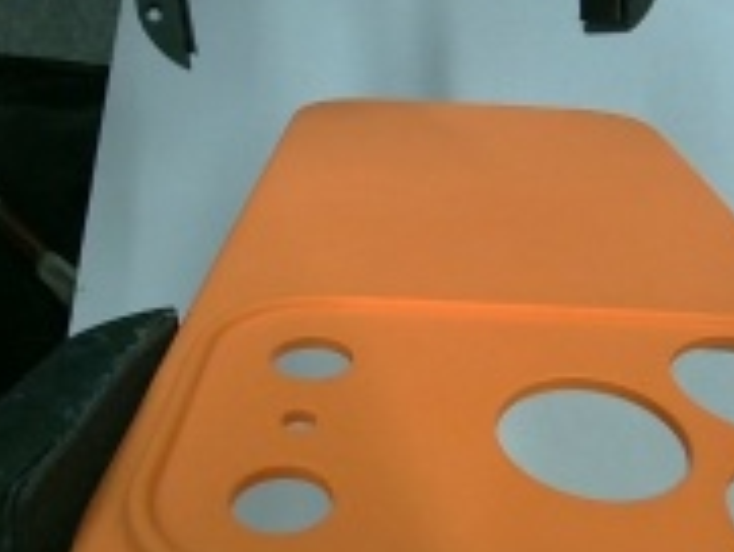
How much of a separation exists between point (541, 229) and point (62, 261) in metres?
0.29

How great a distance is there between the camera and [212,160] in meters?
0.28

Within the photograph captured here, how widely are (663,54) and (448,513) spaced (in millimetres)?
296

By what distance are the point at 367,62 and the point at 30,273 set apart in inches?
6.35

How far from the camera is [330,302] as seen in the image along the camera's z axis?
0.09 meters

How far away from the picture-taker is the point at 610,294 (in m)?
0.09

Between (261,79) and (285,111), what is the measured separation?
0.050ft

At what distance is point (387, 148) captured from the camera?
0.15 m

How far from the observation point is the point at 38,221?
376 mm

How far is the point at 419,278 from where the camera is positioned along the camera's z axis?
9.2 cm

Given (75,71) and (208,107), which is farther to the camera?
(75,71)

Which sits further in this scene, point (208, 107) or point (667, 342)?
point (208, 107)

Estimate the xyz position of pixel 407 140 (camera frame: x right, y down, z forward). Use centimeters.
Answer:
(0.8, -2.4, 15.6)

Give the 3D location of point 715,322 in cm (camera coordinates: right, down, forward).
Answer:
(3.5, 0.5, 8.4)

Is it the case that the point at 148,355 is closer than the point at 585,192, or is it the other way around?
the point at 148,355

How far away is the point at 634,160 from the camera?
150 mm

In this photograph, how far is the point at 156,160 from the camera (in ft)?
0.91
